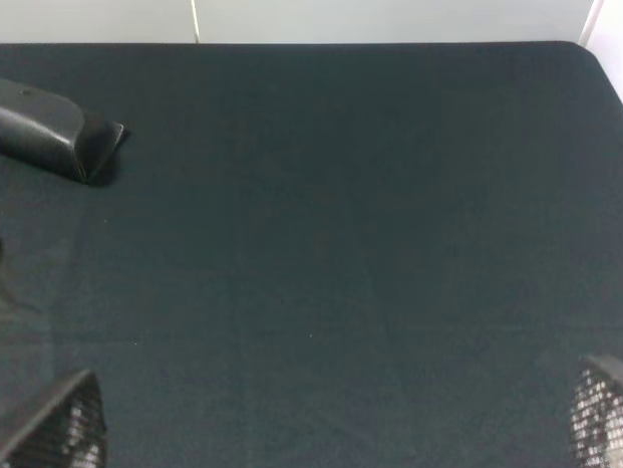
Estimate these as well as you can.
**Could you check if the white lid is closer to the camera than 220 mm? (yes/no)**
can't see any white lid

**I want to know how far pixel (466, 248) is from the camera.**
458 mm

